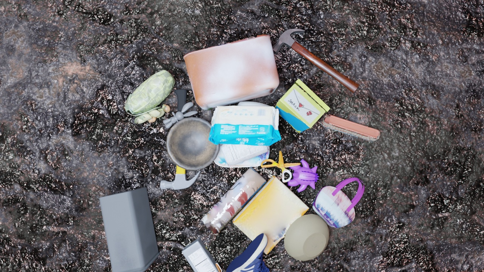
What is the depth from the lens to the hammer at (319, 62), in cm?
112.5
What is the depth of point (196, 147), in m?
1.03
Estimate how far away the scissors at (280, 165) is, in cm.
108.1
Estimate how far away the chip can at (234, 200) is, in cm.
108.1
